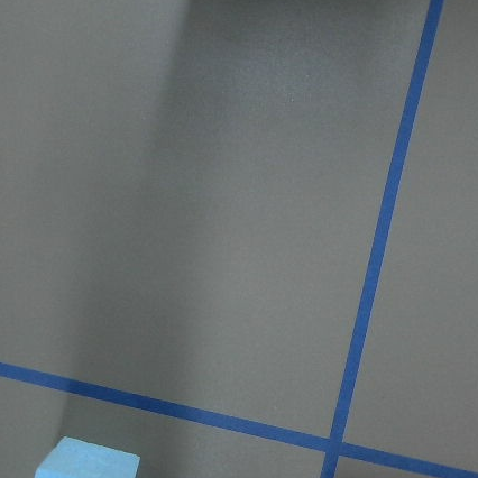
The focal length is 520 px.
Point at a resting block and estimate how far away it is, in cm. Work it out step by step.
Position in the image: (77, 469)
Opposite edges: (39, 466), (137, 466)
Size in the image = 137 - 39 = 98 px
Actual size ≈ 6.8 cm
Depth = focal length * actual size / size in the image = 520 * 6.8 / 98 = 36.1 cm
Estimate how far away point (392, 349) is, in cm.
39.2
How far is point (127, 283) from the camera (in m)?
0.39
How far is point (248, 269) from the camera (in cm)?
39.3
